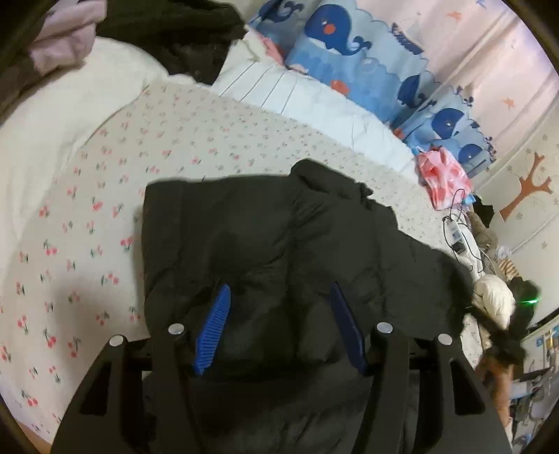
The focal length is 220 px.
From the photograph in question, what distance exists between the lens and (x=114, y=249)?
162mm

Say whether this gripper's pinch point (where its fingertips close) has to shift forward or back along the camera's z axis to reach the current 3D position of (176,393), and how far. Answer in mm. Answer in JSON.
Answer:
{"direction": "back", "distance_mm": 88}

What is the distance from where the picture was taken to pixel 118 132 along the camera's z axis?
0.221 m

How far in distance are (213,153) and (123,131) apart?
6.03 inches

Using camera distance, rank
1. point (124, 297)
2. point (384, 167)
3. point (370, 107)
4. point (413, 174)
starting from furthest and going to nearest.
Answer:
point (370, 107)
point (413, 174)
point (384, 167)
point (124, 297)

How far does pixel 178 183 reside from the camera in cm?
19.5

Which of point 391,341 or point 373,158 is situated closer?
point 391,341

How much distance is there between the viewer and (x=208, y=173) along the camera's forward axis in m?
0.282

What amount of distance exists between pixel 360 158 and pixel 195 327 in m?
0.626

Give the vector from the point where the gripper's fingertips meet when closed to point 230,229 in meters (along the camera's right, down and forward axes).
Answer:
(-0.044, -0.039, 0.060)

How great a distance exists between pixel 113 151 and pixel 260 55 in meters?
0.678

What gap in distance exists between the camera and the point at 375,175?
0.556m

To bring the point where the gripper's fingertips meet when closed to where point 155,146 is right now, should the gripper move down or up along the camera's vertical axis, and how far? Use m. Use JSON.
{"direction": "up", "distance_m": 0.160}

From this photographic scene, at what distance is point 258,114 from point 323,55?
56.5cm

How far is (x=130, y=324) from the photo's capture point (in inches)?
5.37

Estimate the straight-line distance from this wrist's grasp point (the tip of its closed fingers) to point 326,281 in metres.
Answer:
0.083

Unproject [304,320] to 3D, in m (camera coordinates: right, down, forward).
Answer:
(0.020, 0.071, 0.166)

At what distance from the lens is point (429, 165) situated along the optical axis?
725mm

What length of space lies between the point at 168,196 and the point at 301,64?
871mm

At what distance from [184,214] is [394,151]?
0.831m

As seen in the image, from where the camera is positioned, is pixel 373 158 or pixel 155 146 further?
pixel 373 158

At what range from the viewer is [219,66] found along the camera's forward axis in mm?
441

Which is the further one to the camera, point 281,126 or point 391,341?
point 281,126

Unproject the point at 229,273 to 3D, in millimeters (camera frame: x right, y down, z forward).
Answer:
(-43, 34, 175)

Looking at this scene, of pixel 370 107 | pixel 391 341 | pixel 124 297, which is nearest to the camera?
pixel 391 341

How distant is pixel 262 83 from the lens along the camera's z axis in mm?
530

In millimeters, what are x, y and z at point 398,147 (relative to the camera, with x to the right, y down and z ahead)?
(496, -360, 753)
